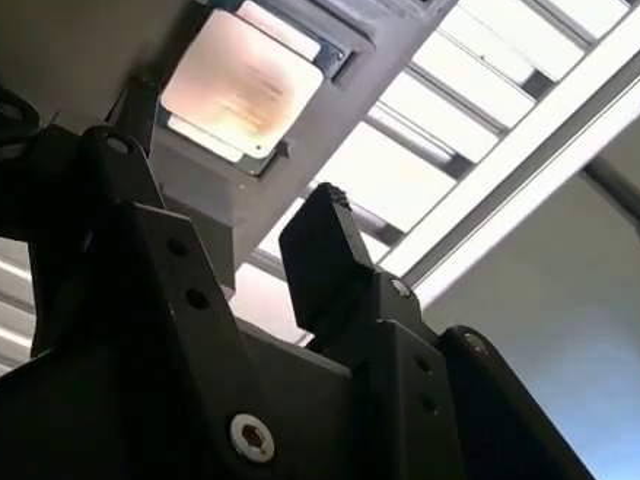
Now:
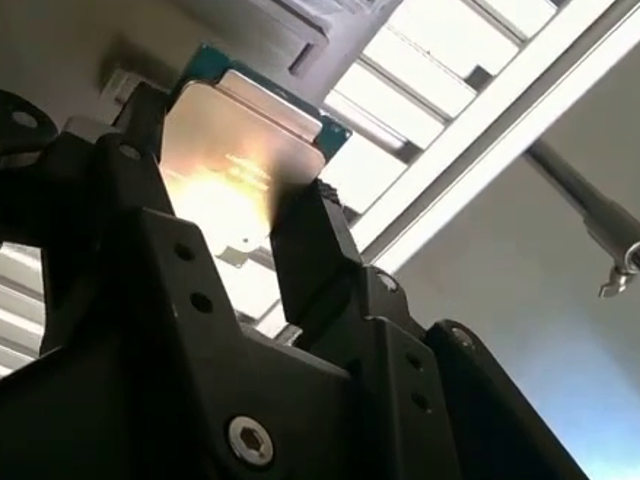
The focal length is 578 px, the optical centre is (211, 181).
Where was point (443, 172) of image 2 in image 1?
[497, 187]
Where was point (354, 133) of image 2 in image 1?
[399, 147]
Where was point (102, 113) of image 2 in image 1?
hidden
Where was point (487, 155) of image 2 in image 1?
[546, 168]
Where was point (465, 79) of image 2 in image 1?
[523, 86]
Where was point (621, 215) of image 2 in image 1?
out of view
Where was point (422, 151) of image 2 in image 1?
[473, 165]
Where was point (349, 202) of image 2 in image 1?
[392, 220]
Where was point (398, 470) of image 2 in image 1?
on the gripper
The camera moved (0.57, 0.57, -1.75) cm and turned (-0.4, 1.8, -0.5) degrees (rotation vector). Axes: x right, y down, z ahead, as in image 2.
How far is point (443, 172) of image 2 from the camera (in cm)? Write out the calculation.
Match in image 1: (497, 187)
Lens distortion: small
With the camera's turn undone = (497, 187) rotated by (0.4, -1.8, 0.5) degrees = (475, 185)
Parallax in x = 475 − 443 = 32 px
Pixels from centre = 475 − 211 = 264 px
Depth = (focal length × move right − pixels from centre × move ahead) / parallax = (578 × 0.57 − 264 × (-1.75)) / 32 = (329.46 − (-462)) / 32 = 791.46 / 32 = 24.7 cm
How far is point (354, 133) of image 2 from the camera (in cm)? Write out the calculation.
Match in image 1: (399, 147)
Lens distortion: small
With the camera's turn undone = (399, 147) rotated by (0.4, -1.8, 0.5) degrees = (379, 145)
Parallax in x = 379 − 354 = 25 px
Pixels from centre = 379 − 211 = 168 px
Depth = (focal length × move right − pixels from centre × move ahead) / parallax = (578 × 0.57 − 168 × (-1.75)) / 25 = (329.46 − (-294)) / 25 = 623.46 / 25 = 24.9 cm
